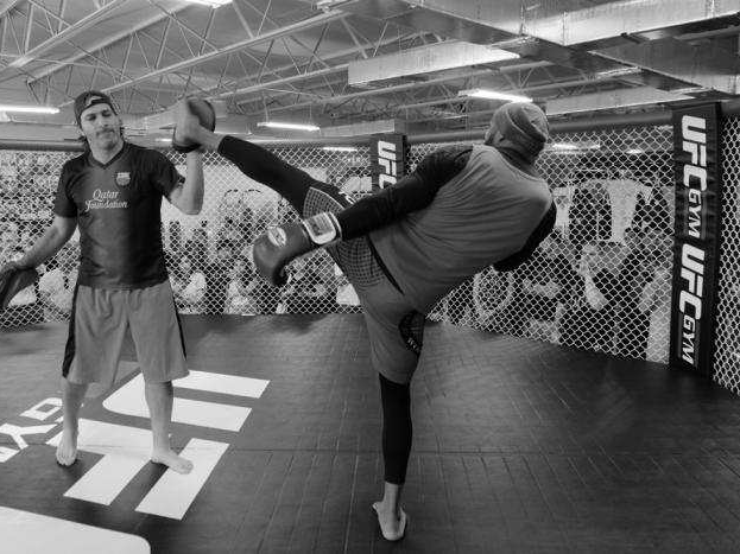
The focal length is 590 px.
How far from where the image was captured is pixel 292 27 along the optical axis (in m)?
8.13

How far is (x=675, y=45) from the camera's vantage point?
26.4 feet

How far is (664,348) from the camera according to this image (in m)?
3.58

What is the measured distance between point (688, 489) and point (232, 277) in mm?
3504

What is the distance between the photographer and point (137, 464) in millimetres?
2189

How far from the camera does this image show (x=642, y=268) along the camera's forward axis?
143 inches

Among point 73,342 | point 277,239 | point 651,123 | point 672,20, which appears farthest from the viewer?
point 672,20

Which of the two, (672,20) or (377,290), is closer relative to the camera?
(377,290)

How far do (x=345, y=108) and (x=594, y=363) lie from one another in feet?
50.3

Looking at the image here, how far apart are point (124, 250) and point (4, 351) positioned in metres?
2.27

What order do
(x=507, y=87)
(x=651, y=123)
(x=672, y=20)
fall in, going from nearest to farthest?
(x=651, y=123), (x=672, y=20), (x=507, y=87)

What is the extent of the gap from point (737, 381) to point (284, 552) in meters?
2.55

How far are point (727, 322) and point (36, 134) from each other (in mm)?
15876

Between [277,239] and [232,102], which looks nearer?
[277,239]

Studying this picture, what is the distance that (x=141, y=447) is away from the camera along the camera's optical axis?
92.3 inches

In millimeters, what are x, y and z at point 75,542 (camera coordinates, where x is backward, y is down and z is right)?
(-1682, 768, -851)

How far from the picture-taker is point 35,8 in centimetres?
853

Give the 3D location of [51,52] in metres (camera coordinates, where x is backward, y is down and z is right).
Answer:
(-11.21, -4.33, -6.13)

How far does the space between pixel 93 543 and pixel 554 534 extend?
135 cm

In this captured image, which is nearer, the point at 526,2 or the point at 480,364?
the point at 480,364

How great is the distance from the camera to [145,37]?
10316 mm

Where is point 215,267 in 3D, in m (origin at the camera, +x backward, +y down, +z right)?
(-4.64, -0.08, -1.22)

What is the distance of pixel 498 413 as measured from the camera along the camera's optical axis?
2.73 metres
